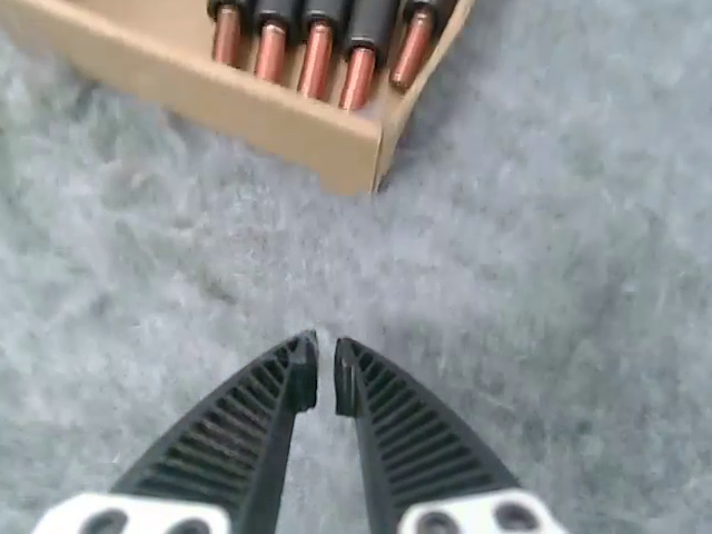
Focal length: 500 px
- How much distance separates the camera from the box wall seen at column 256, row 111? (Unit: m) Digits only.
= 0.184
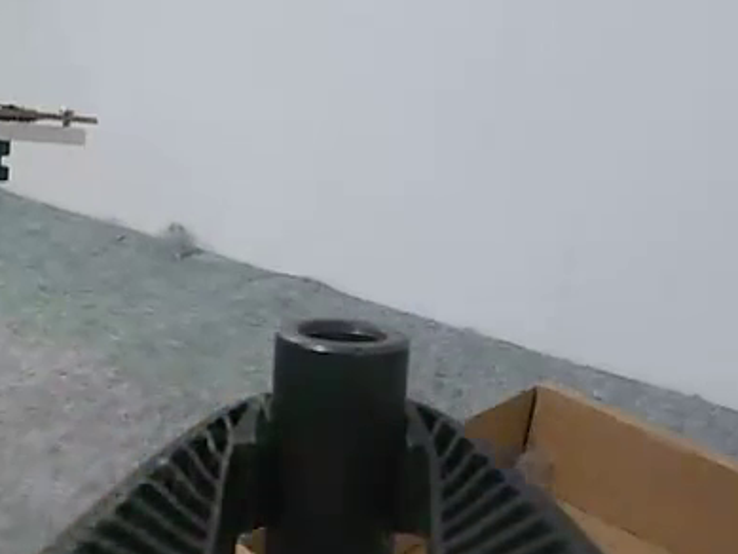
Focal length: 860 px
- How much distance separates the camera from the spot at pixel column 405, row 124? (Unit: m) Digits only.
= 0.500
